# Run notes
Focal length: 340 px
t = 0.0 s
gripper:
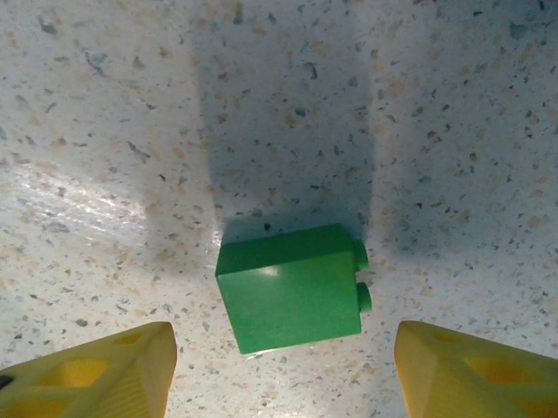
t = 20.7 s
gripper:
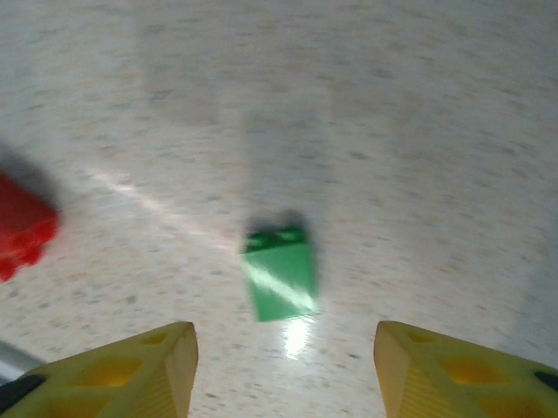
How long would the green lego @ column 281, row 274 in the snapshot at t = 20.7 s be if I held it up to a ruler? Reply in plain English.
Physically, the green lego @ column 281, row 274 in the snapshot at t = 20.7 s is about 4.5 centimeters in length.
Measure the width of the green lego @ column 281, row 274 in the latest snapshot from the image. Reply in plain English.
The span of the green lego @ column 281, row 274 in the latest snapshot from edge to edge is 3.2 centimeters.
